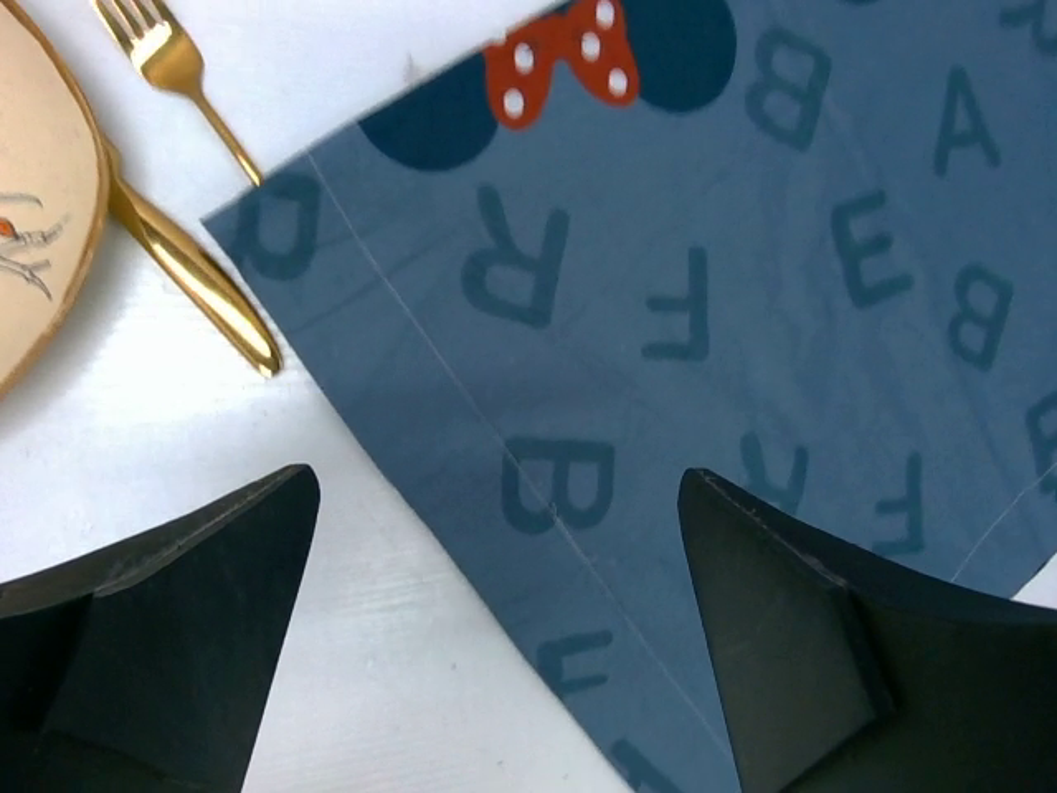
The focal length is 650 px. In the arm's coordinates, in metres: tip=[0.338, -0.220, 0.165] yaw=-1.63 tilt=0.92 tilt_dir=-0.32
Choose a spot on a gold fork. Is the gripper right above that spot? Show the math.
Gold fork: pixel (165, 66)
Where the gripper would land: (407, 444)
Offset right in the picture ~ -0.096 m
Offset up in the picture ~ 0.149 m
Picture right, in the arm's axes = (cos(yaw), sin(yaw)) = (cos(-1.63), sin(-1.63)) = (-0.059, -0.998)
Picture up, in the arm's axes = (-sin(yaw), cos(yaw)) = (0.998, -0.059)
Move = offset right * picture right + offset up * picture up = -0.096 * (-0.059, -0.998) + 0.149 * (0.998, -0.059) = (0.154, 0.087) m
Goal = tip + move = (0.338, -0.220) + (0.154, 0.087) = (0.492, -0.133) m
Length of the move = sqrt(0.154**2 + 0.087**2) = 0.177 m
Lined up (within 0.02 m)? 0.177 >= 0.02, so no
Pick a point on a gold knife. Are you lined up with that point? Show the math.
Gold knife: pixel (190, 265)
Where the gripper would land: (407, 444)
Offset right in the picture ~ -0.086 m
Offset up in the picture ~ 0.072 m
Picture right, in the arm's axes = (cos(yaw), sin(yaw)) = (cos(-1.63), sin(-1.63)) = (-0.059, -0.998)
Picture up, in the arm's axes = (-sin(yaw), cos(yaw)) = (0.998, -0.059)
Move = offset right * picture right + offset up * picture up = -0.086 * (-0.059, -0.998) + 0.072 * (0.998, -0.059) = (0.077, 0.082) m
Goal = tip + move = (0.338, -0.220) + (0.077, 0.082) = (0.415, -0.138) m
Length of the move = sqrt(0.077**2 + 0.082**2) = 0.112 m
Lined up (within 0.02 m)? 0.112 >= 0.02, so no
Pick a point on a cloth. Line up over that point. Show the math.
Cloth: pixel (661, 298)
Where the gripper would land: (407, 444)
Offset right in the picture ~ 0.121 m
Offset up in the picture ~ 0.069 m
Picture right, in the arm's axes = (cos(yaw), sin(yaw)) = (cos(-1.63), sin(-1.63)) = (-0.059, -0.998)
Picture up, in the arm's axes = (-sin(yaw), cos(yaw)) = (0.998, -0.059)
Move = offset right * picture right + offset up * picture up = 0.121 * (-0.059, -0.998) + 0.069 * (0.998, -0.059) = (0.062, -0.125) m
Goal = tip + move = (0.338, -0.220) + (0.062, -0.125) = (0.400, -0.345) m
Length of the move = sqrt(0.062**2 + (-0.125)**2) = 0.140 m
Lined up to begin with (within 0.02 m)? 0.140 >= 0.02, so no
